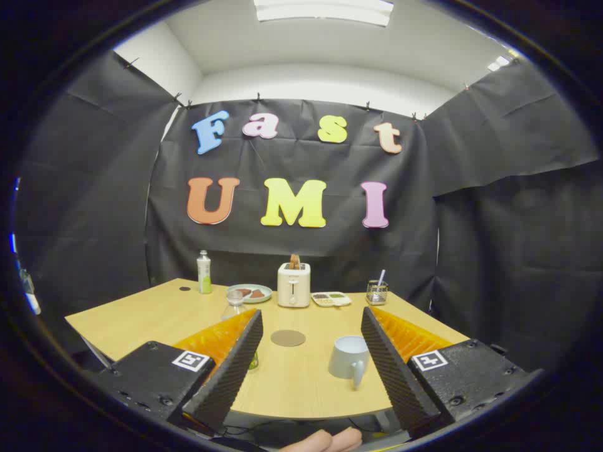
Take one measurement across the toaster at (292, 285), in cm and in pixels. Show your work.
Real size ≈ 12.2 cm
Edges: (277, 285), (309, 285)
Apparent size = 309 - 277 = 32 px
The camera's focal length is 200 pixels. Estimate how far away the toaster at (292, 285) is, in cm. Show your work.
Depth = focal length * real size / apparent size = 200 * 12.2 / 32 = 76.2 cm
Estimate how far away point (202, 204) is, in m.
1.02
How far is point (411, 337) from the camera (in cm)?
9.2
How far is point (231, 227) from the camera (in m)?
1.04
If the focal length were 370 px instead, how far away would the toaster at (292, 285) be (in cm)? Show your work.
Depth = focal length * real size / apparent size = 370 * 12.2 / 32 = 141.1 cm
